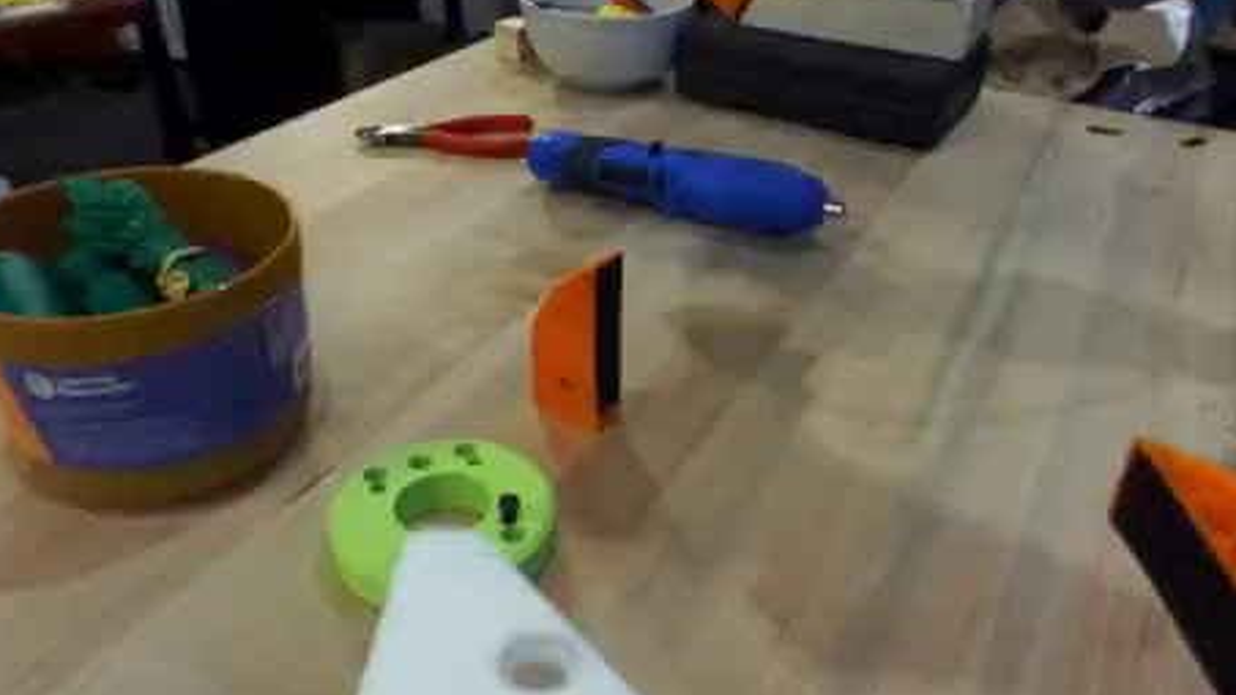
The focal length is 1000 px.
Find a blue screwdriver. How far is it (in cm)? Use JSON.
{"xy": [684, 179], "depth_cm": 64.0}
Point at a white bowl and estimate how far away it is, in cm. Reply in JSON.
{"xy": [605, 28], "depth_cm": 80.4}
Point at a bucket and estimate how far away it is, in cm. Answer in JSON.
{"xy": [140, 329], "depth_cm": 35.8}
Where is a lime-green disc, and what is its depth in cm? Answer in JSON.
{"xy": [444, 510], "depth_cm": 41.7}
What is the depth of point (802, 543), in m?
0.42
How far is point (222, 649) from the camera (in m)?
0.36
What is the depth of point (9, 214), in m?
0.43
